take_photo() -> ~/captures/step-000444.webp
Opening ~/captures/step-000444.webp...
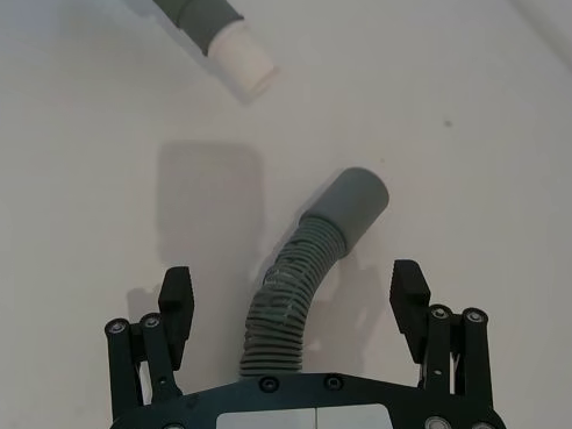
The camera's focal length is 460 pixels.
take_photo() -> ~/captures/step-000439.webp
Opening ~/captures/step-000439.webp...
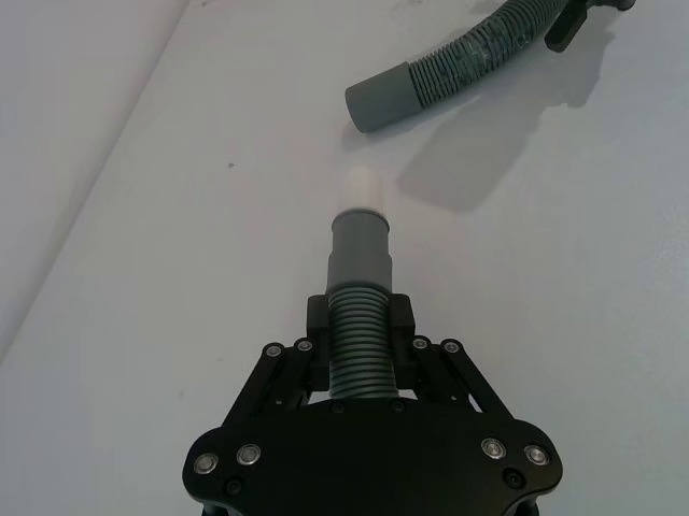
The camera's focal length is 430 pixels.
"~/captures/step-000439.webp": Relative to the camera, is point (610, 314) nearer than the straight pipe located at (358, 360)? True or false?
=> False.
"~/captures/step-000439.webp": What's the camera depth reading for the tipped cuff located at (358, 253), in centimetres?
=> 17.0 centimeters.
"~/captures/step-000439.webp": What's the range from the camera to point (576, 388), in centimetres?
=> 18.1 centimeters.
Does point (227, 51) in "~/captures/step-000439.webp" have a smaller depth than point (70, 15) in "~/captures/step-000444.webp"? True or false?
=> False.
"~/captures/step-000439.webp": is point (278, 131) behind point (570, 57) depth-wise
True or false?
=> True.
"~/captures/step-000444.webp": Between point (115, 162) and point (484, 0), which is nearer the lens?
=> Point (115, 162).
